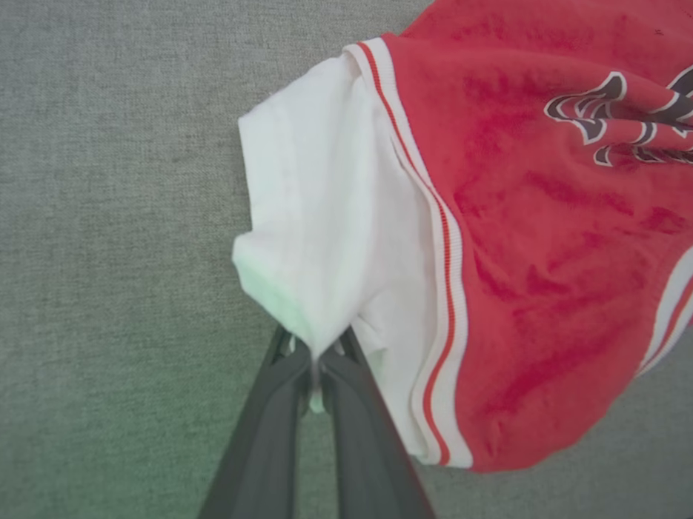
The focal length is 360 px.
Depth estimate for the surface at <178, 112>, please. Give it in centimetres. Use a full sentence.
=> From the lens, the surface at <178, 112> is about 13.0 centimetres away.
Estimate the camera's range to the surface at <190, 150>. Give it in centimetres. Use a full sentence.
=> The camera sees the surface at <190, 150> at a depth of 12.7 centimetres.
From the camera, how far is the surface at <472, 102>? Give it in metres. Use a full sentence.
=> Seen from the camera, the surface at <472, 102> lies at a depth of 0.148 metres.
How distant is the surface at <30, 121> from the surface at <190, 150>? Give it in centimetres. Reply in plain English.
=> Straight-line distance, the surface at <190, 150> to the surface at <30, 121>: 5.6 centimetres.
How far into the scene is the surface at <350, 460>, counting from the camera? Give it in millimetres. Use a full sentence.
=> The distance between the lens and the surface at <350, 460> is 61 millimetres.
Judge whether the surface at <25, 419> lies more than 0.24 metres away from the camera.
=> nope
